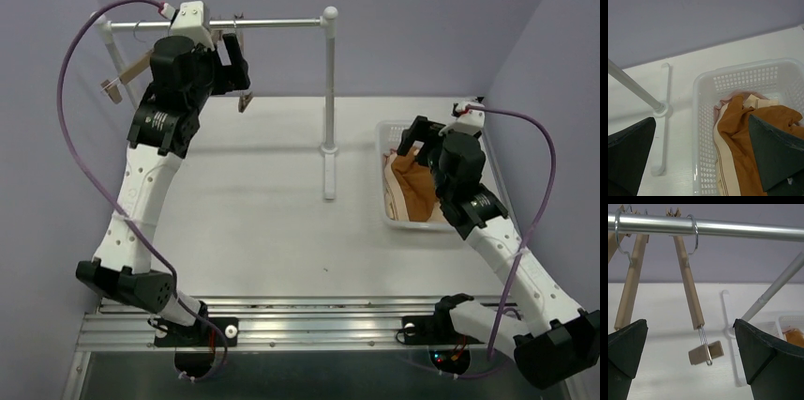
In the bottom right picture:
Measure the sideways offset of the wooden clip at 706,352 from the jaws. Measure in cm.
Right 1.7 centimeters
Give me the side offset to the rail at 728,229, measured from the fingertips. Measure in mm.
Right 44 millimeters
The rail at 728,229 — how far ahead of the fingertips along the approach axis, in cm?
10.9 centimeters
